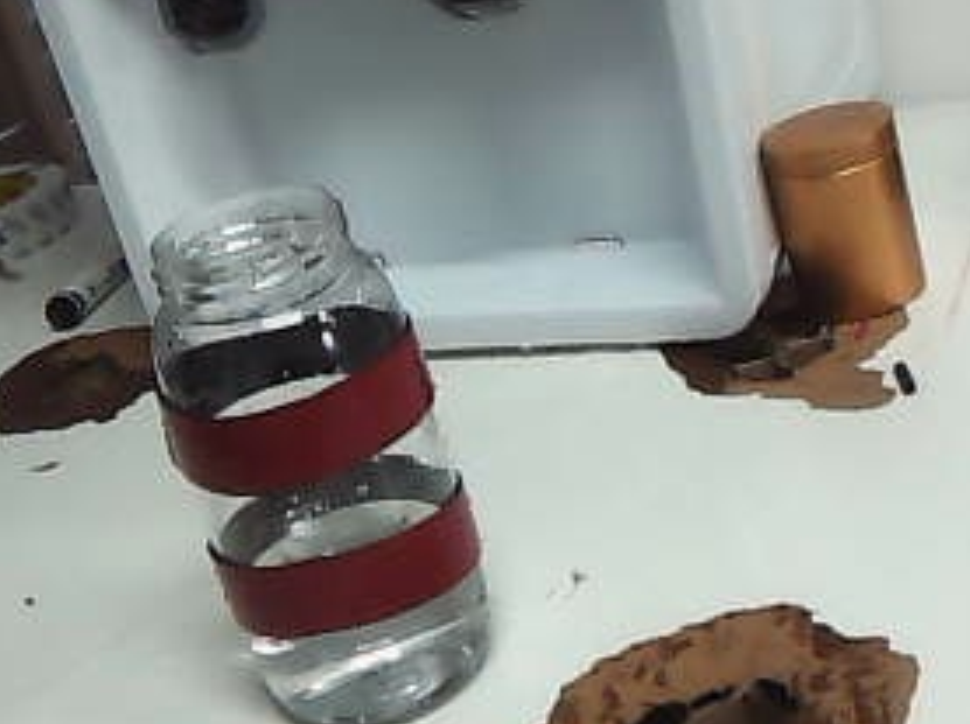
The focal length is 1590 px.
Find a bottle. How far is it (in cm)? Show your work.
Location: (292, 379)
Edge pixels: (225, 204), (408, 718)
Apparent span = √((408 - 225)² + (718 - 204)²) = 546 px
Real span ≈ 13.4 cm
Distance = focal length · real span / apparent span = 1590 · 13.4 / 546 = 39.0 cm
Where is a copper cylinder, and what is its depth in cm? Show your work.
Location: (831, 159)
Edge pixels: (820, 106), (863, 315)
Apparent span = √((863 - 820)² + (315 - 106)²) = 213 px
Real span ≈ 7.4 cm
Distance = focal length · real span / apparent span = 1590 · 7.4 / 213 = 55.2 cm
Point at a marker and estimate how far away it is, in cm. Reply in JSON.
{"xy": [82, 299], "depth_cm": 72.5}
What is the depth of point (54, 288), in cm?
78.0
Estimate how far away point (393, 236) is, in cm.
63.5
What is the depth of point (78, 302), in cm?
72.3
